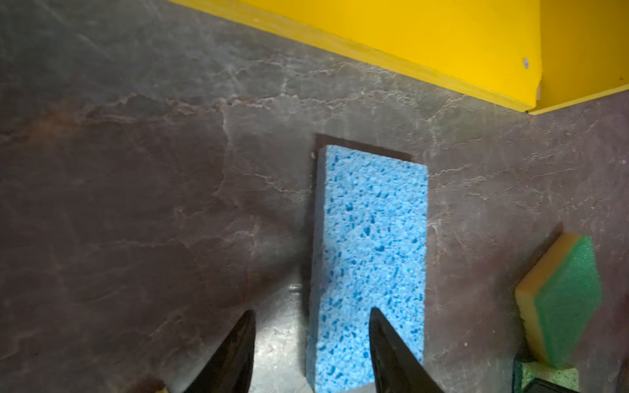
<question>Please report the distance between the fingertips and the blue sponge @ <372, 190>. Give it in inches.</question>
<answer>roughly 2.8 inches</answer>
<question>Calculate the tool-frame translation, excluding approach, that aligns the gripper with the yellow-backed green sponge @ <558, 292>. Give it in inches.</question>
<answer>right 8.8 inches, down 3.0 inches</answer>
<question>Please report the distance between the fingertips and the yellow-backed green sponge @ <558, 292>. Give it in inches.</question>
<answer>roughly 9.8 inches</answer>
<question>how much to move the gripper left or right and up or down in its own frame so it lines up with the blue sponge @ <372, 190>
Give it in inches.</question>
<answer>right 1.3 inches, up 1.3 inches</answer>
